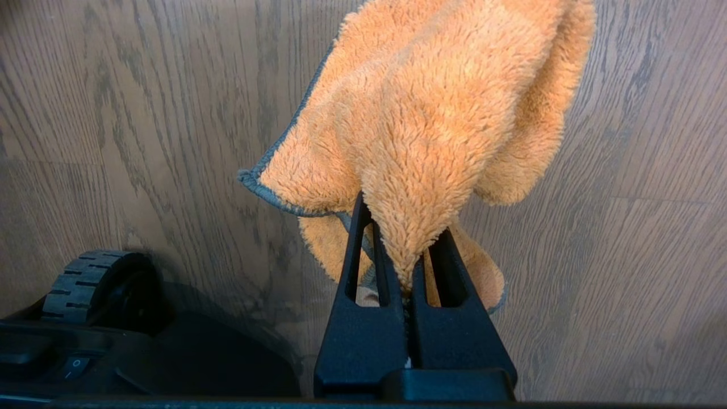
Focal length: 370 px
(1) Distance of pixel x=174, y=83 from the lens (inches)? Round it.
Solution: 16 in.
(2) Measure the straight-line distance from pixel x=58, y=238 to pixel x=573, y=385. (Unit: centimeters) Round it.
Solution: 79 cm.
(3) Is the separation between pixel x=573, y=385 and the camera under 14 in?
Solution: No.
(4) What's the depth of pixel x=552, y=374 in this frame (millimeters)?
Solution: 559 mm.
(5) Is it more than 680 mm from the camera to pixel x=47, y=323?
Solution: No.
